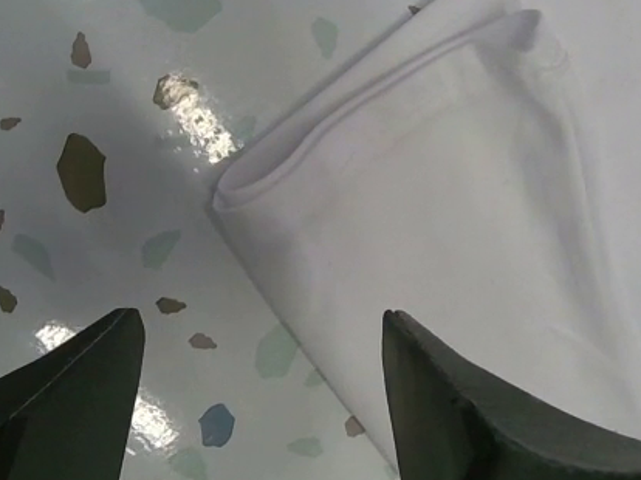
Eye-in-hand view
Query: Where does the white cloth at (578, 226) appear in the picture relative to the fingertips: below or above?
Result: above
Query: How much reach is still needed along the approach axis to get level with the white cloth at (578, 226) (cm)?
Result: 7.2
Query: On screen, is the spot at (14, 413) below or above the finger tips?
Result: below
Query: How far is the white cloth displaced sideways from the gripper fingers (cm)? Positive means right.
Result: 11.9
